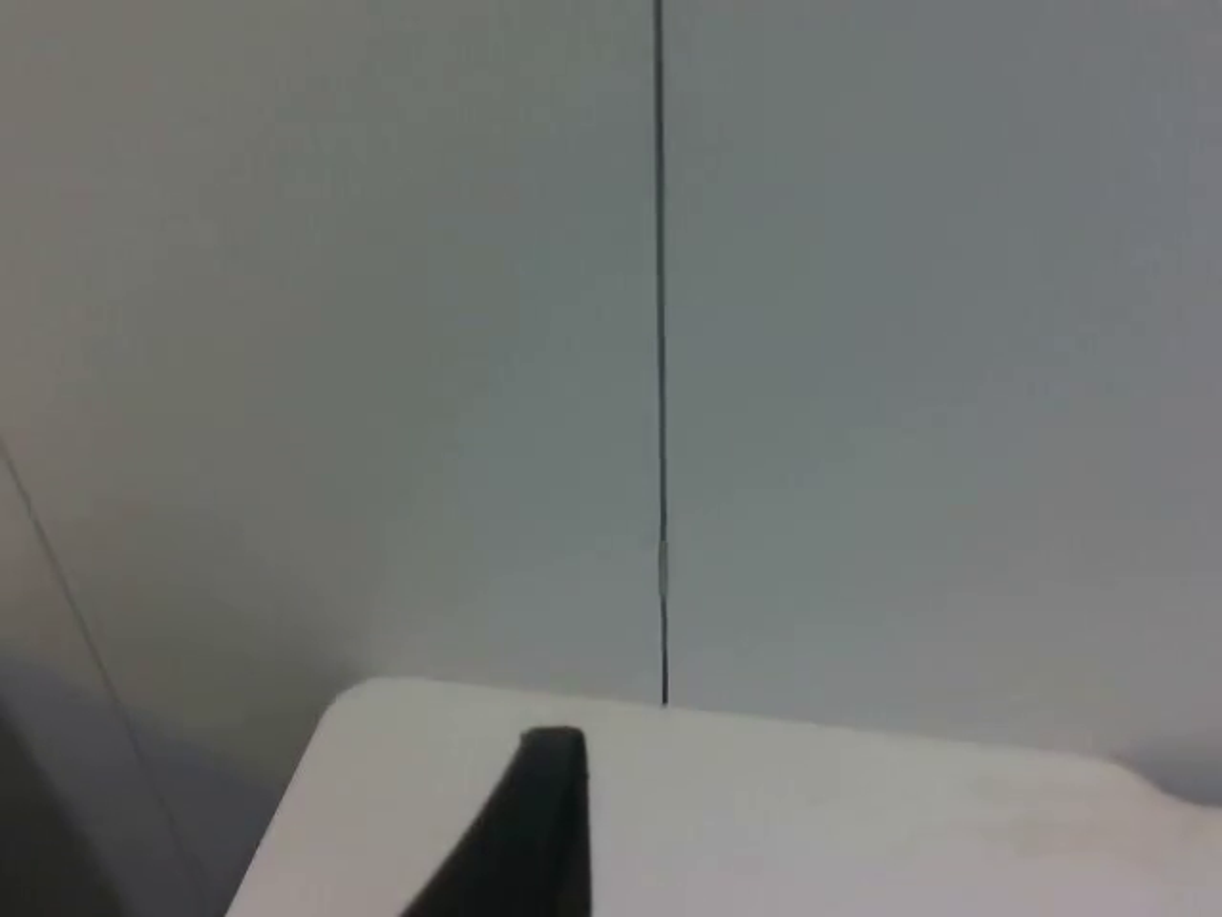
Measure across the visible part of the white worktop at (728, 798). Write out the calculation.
Actual size ≈ 52.7 cm
Edges: (285, 798), (1173, 798)
Size in pixels = 1173 - 285 = 888 px
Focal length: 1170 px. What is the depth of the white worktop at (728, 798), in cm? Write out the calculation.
Distance = focal length * actual size / size in pixels = 1170 * 52.7 / 888 = 69.4 cm
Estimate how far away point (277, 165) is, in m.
0.55
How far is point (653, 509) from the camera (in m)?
0.65
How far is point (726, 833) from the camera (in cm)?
68.1
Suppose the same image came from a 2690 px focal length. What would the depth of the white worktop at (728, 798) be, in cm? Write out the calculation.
Distance = focal length * actual size / size in pixels = 2690 * 52.7 / 888 = 159.6 cm
